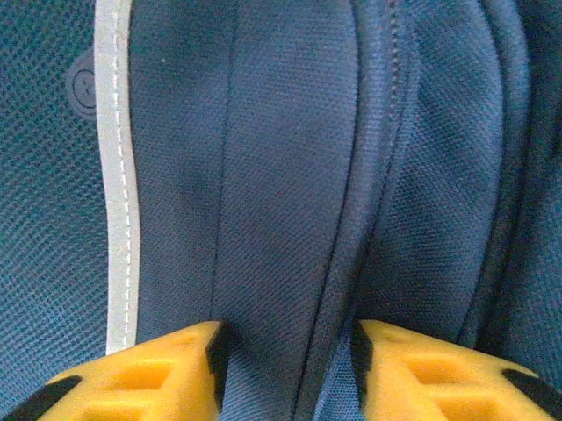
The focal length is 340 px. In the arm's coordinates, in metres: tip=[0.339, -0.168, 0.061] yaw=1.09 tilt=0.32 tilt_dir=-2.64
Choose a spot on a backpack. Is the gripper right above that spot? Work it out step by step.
Backpack: pixel (281, 175)
Going straight down, the gripper lands at: (290, 336)
Offset right in the image ≈ -0.002 m
Offset up in the image ≈ 0.044 m
Image right, in the arm's axes = (cos(yaw), sin(yaw)) = (cos(1.09), sin(1.09)) = (0.462, 0.887)
Image up, in the arm's axes = (-sin(yaw), cos(yaw)) = (-0.887, 0.462)
Move = offset right × image right + offset up × image up = -0.002 × (0.462, 0.887) + 0.044 × (-0.887, 0.462) = (-0.040, 0.019) m
Target = tip + move = (0.339, -0.168) + (-0.040, 0.019) = (0.299, -0.149) m
Distance to move = √((-0.040)² + 0.019²) = 0.044 m
Lined up (within 0.02 m)? 0.044 ≥ 0.02, so no
